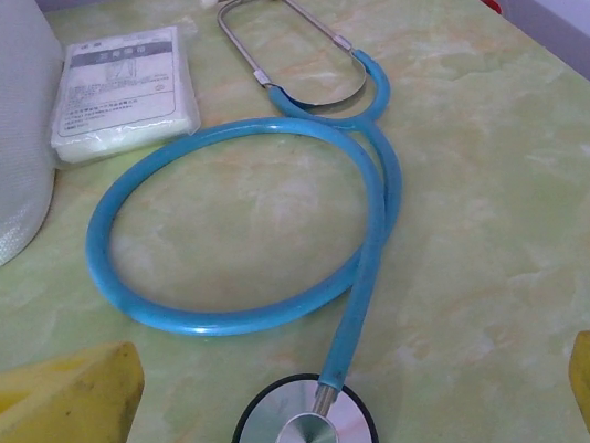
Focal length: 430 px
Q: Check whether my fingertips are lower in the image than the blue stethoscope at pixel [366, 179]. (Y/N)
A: Y
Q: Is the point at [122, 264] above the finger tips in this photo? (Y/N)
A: Y
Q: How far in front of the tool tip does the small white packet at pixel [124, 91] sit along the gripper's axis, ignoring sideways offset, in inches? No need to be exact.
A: 7 inches
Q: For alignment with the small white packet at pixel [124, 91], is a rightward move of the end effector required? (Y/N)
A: N
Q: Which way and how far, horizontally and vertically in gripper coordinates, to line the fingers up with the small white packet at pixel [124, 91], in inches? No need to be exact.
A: left by 5 inches / up by 1 inch
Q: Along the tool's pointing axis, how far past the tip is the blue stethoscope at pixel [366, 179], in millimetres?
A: 115 millimetres
